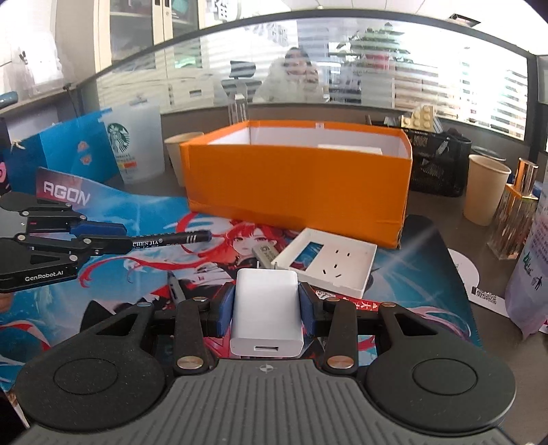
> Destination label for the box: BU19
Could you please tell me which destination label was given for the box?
The destination label given for the box is BU19.
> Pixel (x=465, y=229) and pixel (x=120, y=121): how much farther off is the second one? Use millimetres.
162
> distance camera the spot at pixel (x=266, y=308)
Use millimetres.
119
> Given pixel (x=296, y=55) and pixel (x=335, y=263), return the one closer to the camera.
pixel (x=335, y=263)
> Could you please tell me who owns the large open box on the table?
I'm sorry, but I can't tell who owns the box from the photo.
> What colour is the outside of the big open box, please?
The outside of the box is orange.
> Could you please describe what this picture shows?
The picture shows a black gripper at the bottom edge facing a table with a patterned blue, red and black covering, on which there are a white rounded object, a flat white frame-like piece and a large open orange box, with a black mechanical arm on the left and cups and windows with blinds in the background.
